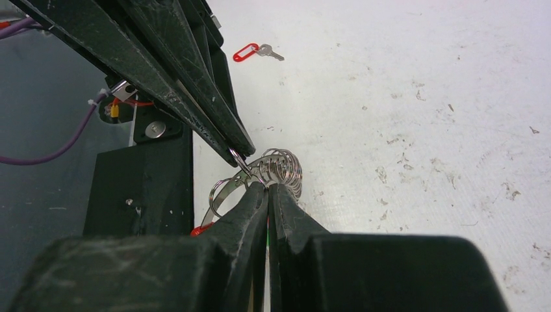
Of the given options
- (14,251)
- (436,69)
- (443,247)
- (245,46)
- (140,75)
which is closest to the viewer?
(443,247)

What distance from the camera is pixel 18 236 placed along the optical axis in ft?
1.128

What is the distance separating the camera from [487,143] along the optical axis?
1.088ft

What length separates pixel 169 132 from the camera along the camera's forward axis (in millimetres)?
394

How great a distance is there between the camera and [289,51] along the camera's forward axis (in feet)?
1.515

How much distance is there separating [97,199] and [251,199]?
32.7 centimetres

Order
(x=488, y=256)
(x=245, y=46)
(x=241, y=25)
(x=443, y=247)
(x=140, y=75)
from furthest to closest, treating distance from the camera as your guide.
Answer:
(x=241, y=25)
(x=245, y=46)
(x=488, y=256)
(x=140, y=75)
(x=443, y=247)

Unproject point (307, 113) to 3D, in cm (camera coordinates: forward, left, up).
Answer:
(38.9, -4.7, 5.8)

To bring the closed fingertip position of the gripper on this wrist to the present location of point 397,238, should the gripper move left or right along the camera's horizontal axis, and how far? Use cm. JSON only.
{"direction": "right", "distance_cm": 1.8}

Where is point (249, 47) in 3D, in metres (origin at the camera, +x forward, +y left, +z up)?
(0.478, 0.040, 0.183)

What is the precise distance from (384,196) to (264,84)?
0.237 m

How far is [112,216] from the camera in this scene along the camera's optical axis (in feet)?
1.119

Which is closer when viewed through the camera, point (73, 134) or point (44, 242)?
point (44, 242)

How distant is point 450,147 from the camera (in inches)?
13.19

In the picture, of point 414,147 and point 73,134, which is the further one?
point 73,134

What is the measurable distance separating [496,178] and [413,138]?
9.5 centimetres

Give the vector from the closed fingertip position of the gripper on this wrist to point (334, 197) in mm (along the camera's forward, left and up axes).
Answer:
(172, -73, -29)

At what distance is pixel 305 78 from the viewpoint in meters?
0.424

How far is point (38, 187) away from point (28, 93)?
0.704 ft

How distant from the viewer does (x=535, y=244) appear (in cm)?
27.1

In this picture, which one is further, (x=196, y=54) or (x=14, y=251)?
(x=14, y=251)

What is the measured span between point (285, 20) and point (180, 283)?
54.0 cm

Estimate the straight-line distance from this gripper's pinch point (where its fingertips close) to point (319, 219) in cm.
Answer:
17.7

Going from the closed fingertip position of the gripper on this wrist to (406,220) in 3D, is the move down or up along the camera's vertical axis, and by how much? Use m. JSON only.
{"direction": "down", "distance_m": 0.051}

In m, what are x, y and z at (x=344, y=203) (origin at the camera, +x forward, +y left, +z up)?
(0.316, -0.079, -0.054)

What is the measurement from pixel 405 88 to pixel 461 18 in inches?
7.32

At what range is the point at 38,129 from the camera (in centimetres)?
43.7
